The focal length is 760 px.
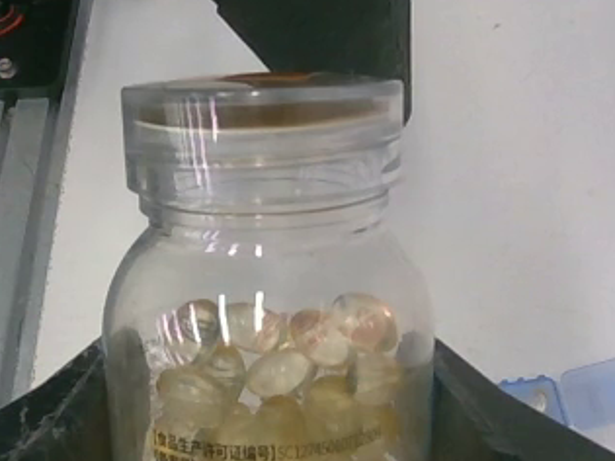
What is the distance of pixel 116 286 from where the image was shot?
0.364 ft

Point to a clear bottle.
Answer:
[264,206]

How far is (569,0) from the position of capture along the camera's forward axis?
51.1cm

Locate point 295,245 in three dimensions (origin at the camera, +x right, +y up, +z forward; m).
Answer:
(-0.002, -0.002, 0.099)

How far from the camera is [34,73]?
19.24 inches

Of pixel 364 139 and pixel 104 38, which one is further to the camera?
pixel 104 38

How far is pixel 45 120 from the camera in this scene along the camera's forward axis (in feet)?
1.571

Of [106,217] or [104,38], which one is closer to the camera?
[106,217]

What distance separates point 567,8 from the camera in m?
0.508

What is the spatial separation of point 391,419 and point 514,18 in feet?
1.479

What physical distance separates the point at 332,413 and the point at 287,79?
0.154 feet

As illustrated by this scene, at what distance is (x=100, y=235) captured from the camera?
0.427m

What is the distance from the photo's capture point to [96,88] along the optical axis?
1.595 feet

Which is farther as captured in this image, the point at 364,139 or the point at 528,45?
the point at 528,45

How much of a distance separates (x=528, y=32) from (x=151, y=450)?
1.497 ft

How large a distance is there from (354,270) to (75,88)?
43.0 cm

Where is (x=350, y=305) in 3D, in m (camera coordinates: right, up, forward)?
(0.006, -0.010, 0.099)

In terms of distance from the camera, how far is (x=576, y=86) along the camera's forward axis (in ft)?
1.551
